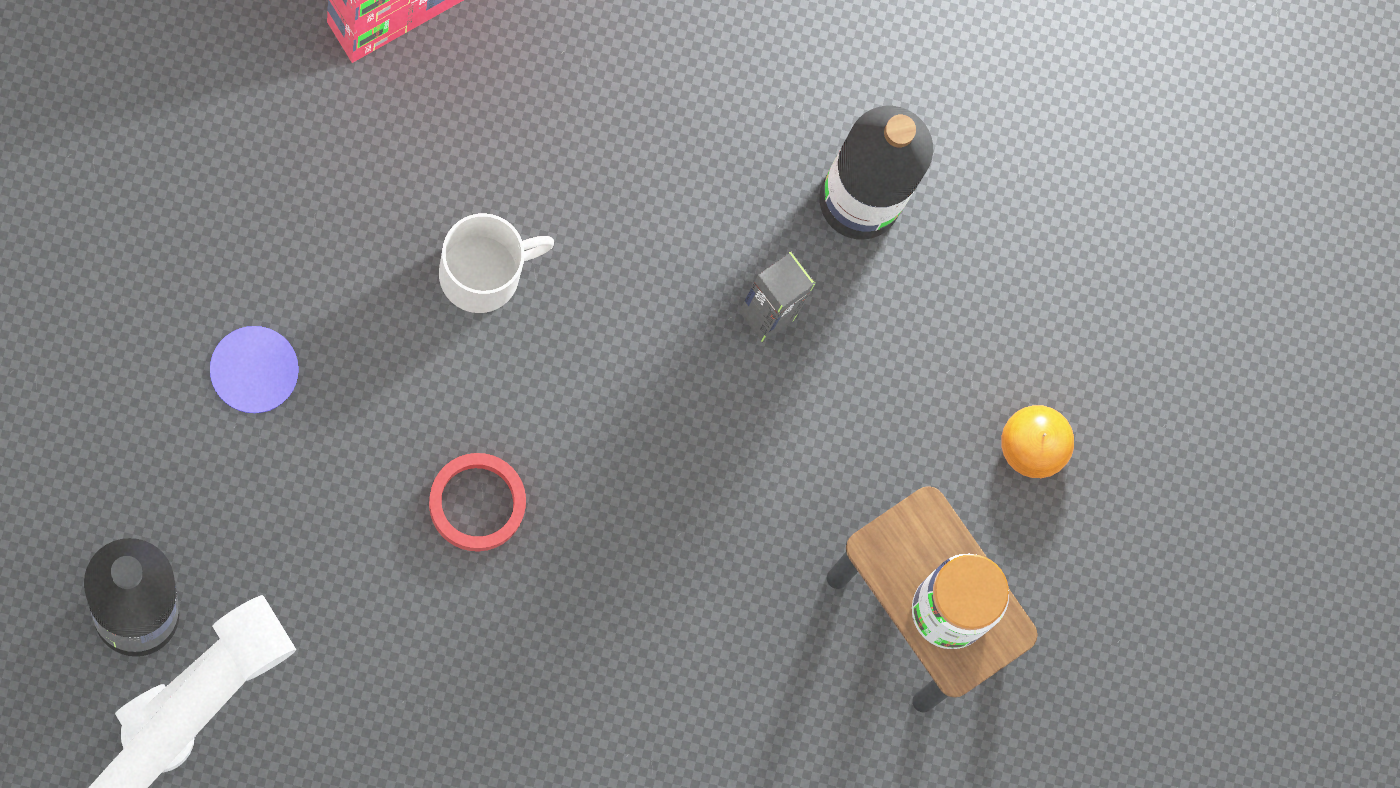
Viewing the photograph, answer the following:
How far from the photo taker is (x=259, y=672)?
4210mm

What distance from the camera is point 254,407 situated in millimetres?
4580

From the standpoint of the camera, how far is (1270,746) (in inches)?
181.93

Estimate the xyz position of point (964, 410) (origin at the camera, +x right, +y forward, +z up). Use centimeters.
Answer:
(28.0, 465.5, -1.7)

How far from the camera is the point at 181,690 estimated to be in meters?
4.259

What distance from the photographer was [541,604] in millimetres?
4575

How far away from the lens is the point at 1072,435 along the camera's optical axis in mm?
4608

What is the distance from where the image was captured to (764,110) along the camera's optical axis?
469.4 cm

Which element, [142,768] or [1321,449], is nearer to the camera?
[142,768]

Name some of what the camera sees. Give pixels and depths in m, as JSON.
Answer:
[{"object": "coaster", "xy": [254, 369], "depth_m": 4.587}, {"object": "box", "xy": [777, 296], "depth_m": 4.466}]

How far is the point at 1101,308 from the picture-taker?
4.690 metres

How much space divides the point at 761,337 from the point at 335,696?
58.4 centimetres

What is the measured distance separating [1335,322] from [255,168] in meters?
1.162

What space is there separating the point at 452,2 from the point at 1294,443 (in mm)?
1010

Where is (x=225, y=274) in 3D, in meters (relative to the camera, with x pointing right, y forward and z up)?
(-0.497, 4.607, 0.125)

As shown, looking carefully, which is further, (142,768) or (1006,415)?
(1006,415)

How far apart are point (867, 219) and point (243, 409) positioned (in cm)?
67.9
